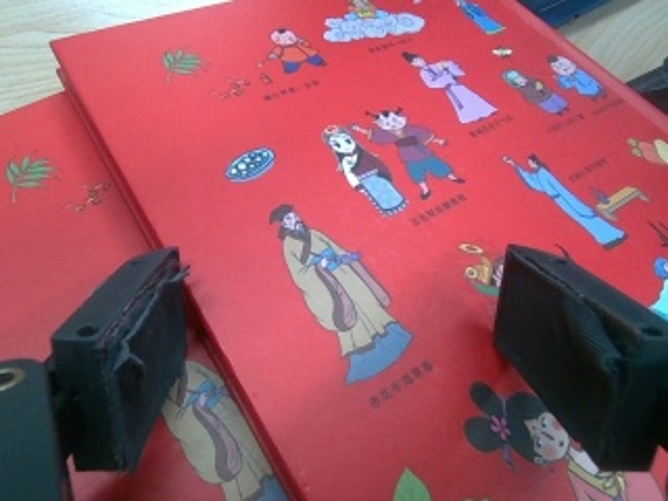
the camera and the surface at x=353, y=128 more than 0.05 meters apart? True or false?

true

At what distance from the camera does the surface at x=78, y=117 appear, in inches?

4.5 inches

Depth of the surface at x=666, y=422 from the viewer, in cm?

6.2 centimeters

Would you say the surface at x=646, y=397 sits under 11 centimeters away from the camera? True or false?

true

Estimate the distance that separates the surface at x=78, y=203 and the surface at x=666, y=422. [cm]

11.4 centimeters

